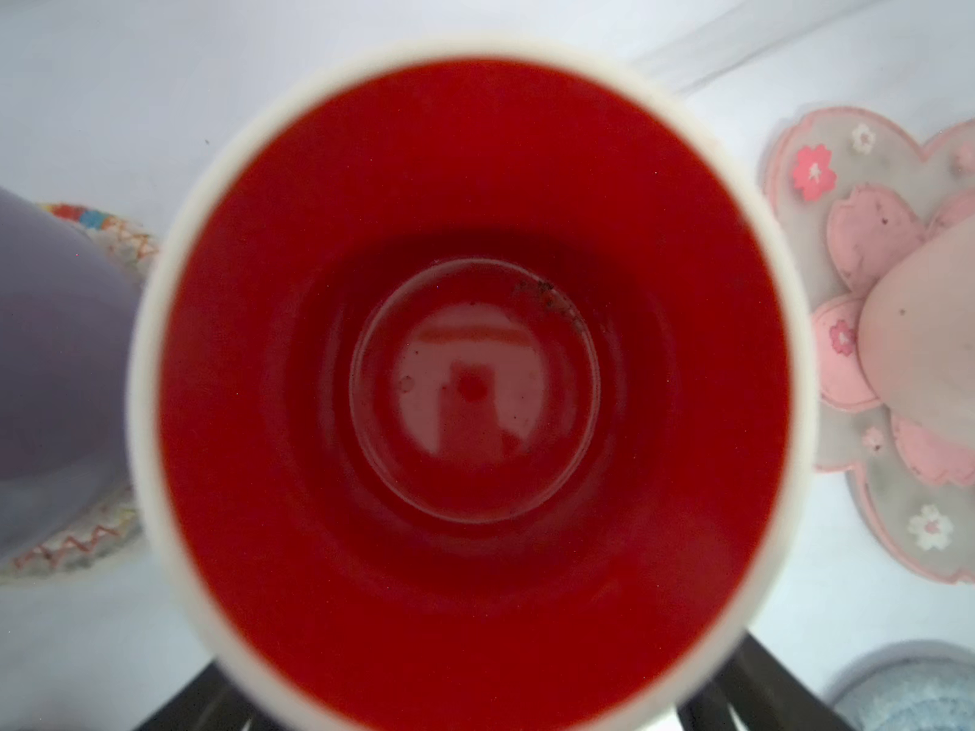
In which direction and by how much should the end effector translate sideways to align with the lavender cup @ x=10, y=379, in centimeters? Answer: Left: 8.2 cm.
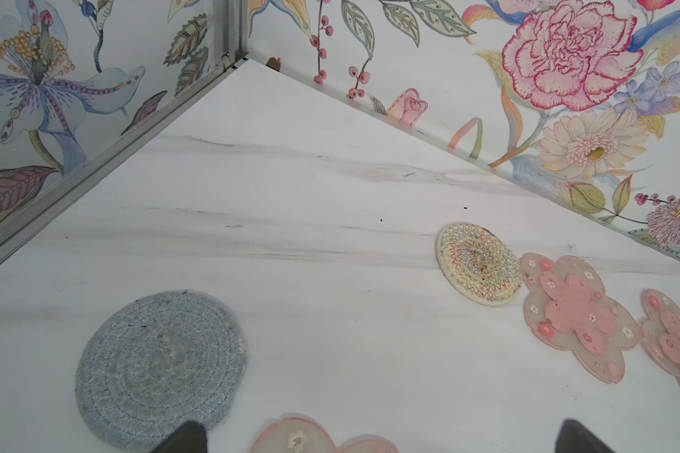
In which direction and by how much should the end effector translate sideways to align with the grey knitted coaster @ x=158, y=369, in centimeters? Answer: Left: 15.7 cm.
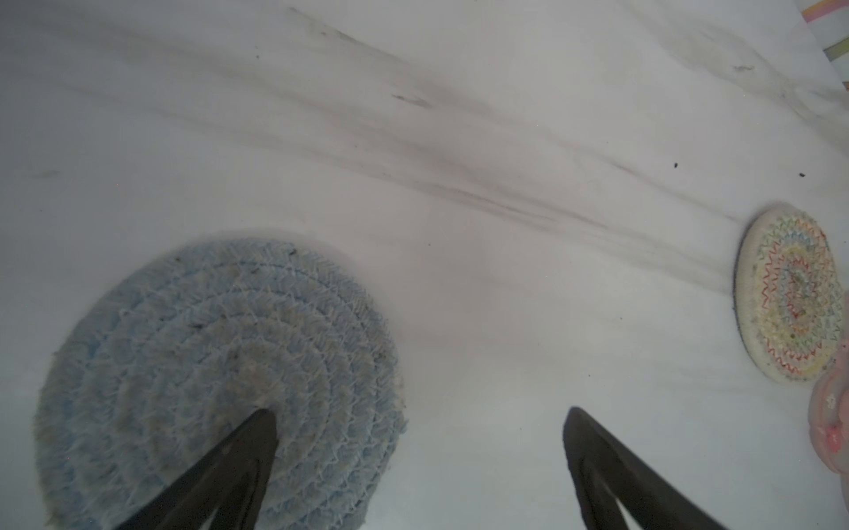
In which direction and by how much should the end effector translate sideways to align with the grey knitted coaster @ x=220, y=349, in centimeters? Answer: Left: 6.5 cm.
